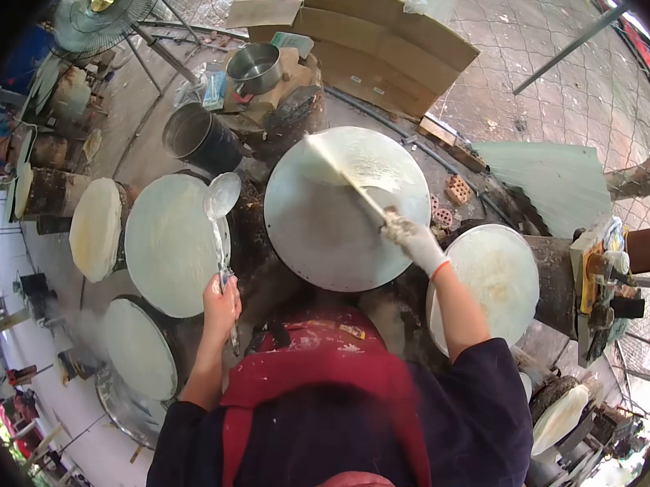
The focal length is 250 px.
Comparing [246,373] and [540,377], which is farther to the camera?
[540,377]

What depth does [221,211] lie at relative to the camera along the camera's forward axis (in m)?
0.454

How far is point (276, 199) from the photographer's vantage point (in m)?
0.563

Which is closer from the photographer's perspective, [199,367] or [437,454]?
[437,454]

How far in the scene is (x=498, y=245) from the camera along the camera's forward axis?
552 mm

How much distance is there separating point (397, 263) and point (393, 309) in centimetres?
84.5

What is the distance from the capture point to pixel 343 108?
1273 millimetres

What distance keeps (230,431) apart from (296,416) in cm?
6.8

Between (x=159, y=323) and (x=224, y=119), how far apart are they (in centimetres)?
65.1

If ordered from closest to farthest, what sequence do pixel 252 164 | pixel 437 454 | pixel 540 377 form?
1. pixel 437 454
2. pixel 540 377
3. pixel 252 164

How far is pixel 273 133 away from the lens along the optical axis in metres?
0.665

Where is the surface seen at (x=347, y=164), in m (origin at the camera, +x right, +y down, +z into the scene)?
(0.050, -0.183, 0.564)

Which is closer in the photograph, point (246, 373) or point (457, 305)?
point (246, 373)

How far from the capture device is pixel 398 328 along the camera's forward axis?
1.303 meters

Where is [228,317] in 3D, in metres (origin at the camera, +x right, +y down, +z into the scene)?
(-0.160, 0.120, 0.382)

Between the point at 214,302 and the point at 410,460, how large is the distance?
0.352 metres

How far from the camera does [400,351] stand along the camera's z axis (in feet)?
4.278

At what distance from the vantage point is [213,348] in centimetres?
36.8

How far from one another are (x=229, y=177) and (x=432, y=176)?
45.89 inches

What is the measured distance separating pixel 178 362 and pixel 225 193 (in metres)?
0.536

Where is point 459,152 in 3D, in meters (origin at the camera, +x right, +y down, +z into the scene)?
(0.769, -0.544, 1.251)

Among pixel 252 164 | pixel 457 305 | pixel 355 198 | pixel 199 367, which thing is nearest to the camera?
pixel 199 367

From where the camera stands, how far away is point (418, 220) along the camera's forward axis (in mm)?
565
